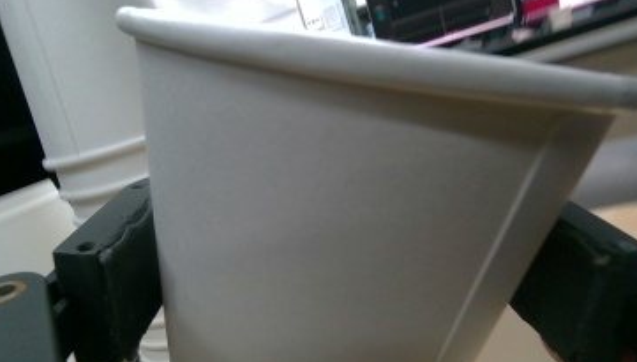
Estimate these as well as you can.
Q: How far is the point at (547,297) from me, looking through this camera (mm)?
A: 76 millimeters
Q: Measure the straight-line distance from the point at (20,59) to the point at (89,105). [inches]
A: 1.5 inches
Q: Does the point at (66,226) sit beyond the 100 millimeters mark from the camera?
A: yep
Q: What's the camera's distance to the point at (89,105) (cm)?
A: 16.2 centimeters
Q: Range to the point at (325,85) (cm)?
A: 4.5 centimeters
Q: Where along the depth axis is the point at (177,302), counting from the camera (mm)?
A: 71 millimeters
